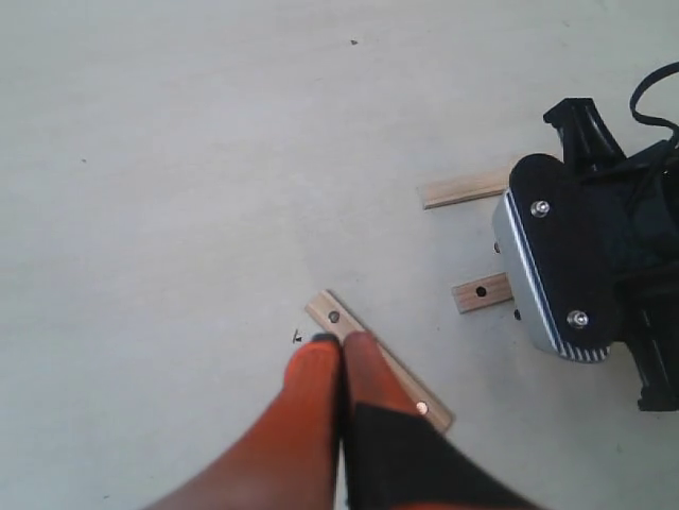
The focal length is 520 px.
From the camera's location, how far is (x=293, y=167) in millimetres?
377

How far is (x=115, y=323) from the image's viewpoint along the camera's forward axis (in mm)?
309

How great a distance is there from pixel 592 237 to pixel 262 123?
0.250m

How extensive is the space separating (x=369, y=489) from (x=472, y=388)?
29.2cm

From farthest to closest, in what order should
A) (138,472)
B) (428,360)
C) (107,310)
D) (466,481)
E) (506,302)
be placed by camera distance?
1. (506,302)
2. (428,360)
3. (107,310)
4. (138,472)
5. (466,481)

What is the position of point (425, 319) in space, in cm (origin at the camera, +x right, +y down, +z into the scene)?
(5.9, 5.8, 34.8)

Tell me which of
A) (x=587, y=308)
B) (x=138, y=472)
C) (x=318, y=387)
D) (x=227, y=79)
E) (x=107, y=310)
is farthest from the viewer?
(x=227, y=79)

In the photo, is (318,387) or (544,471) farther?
(544,471)

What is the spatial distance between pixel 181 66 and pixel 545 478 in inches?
14.70

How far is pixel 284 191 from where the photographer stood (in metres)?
0.367

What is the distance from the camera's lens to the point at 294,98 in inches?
15.84

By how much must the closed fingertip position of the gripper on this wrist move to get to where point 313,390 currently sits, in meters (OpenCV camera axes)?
(-0.006, -0.005, -0.031)

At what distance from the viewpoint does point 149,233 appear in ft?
1.101

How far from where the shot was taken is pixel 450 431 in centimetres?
32.1

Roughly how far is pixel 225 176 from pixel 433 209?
15.1cm

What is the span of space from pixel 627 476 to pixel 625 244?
20.0 cm

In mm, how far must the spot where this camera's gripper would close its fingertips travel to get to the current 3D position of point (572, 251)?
131

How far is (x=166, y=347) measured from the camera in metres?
0.309

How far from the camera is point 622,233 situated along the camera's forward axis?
0.710 feet

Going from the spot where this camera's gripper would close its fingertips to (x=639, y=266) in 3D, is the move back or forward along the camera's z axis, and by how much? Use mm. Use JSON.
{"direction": "forward", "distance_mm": 91}

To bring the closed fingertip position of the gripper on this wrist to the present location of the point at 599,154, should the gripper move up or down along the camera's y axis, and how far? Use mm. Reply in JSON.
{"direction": "up", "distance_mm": 67}

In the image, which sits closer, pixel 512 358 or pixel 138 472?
pixel 138 472

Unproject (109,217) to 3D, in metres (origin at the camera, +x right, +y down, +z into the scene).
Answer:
(-0.145, -0.009, 0.335)

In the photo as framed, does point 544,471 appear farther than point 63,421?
Yes

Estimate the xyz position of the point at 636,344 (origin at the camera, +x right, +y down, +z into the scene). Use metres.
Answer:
(0.126, 0.048, 0.223)

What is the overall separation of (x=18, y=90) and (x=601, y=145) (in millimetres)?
362

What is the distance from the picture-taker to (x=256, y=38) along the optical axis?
0.419 meters
